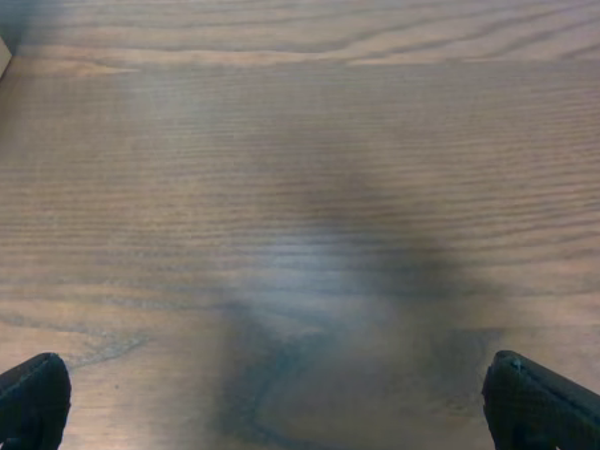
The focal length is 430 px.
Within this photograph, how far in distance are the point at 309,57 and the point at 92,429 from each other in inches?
9.67

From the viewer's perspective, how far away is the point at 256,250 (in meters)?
0.212

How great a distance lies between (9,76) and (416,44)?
0.894ft

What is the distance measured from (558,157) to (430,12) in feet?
0.468

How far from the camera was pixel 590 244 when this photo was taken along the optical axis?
0.221 meters

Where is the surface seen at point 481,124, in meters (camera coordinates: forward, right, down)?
(0.262, 0.107, -0.060)

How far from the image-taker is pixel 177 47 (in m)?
0.290

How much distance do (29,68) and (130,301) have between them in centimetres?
19.1

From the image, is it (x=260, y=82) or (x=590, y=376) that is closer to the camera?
(x=590, y=376)

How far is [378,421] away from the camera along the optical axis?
6.88 inches

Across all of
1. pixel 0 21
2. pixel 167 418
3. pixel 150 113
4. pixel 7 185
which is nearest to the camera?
pixel 167 418

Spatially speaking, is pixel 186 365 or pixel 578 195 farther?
pixel 578 195

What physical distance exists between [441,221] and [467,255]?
2.2 centimetres

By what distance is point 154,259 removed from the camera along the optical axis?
20.7cm

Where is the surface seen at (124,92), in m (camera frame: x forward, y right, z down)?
(0.266, -0.112, -0.084)

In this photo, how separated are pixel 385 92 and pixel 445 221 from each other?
3.79 inches

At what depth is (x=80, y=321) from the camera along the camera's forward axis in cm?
19.0

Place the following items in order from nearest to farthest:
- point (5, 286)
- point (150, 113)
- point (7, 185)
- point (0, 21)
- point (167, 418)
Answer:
point (167, 418) → point (5, 286) → point (7, 185) → point (150, 113) → point (0, 21)

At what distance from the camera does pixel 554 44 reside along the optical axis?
0.993 feet

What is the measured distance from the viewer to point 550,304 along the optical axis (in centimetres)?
20.4

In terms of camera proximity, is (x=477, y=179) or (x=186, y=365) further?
(x=477, y=179)

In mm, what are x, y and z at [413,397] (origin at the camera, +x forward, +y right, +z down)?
(180, 47, 71)

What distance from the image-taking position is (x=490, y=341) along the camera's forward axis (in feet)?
0.636
